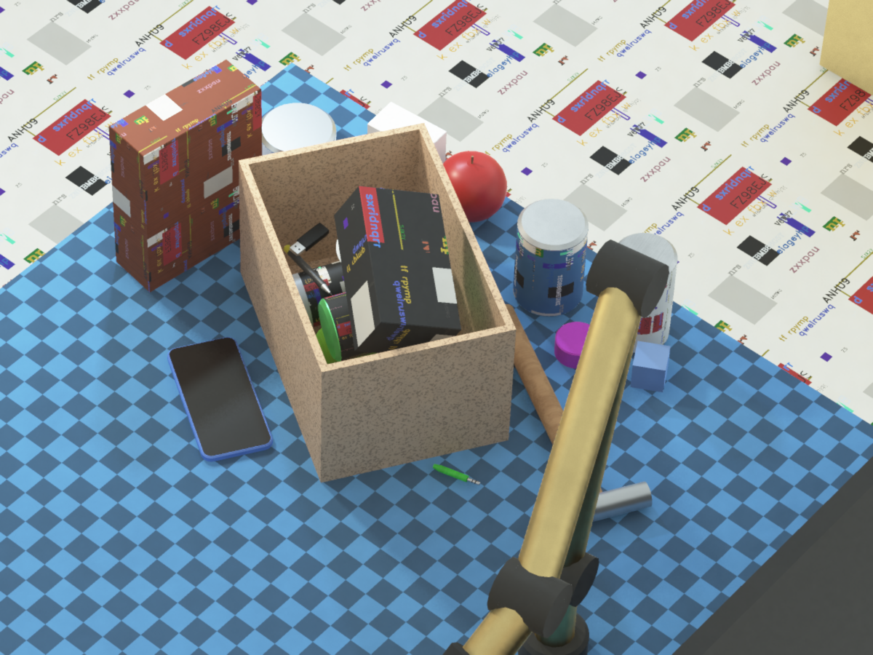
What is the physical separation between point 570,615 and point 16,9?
2.18 m

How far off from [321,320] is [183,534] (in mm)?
259

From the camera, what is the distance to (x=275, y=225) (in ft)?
12.26

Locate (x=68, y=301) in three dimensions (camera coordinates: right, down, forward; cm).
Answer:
(-38.8, -2.7, 375.2)

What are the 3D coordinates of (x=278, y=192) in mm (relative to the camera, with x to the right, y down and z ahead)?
(-164, -140, 3702)

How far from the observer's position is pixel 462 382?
3551 mm

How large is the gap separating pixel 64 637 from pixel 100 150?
1741 millimetres

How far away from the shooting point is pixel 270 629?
3.47 meters

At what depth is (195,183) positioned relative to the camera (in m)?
3.70

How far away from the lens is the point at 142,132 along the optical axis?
11.919ft

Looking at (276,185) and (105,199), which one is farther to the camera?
(105,199)

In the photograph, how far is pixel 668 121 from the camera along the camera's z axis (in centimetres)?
518.0

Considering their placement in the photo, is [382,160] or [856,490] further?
[382,160]

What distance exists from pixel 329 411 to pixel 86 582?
0.29 m

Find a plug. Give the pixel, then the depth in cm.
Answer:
(455,474), 360.3 cm

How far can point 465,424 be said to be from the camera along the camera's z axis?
3.60m

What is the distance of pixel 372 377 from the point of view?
3.50 meters

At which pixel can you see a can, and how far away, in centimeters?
(550,257), 368.4 centimeters

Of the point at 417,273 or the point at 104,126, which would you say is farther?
the point at 104,126
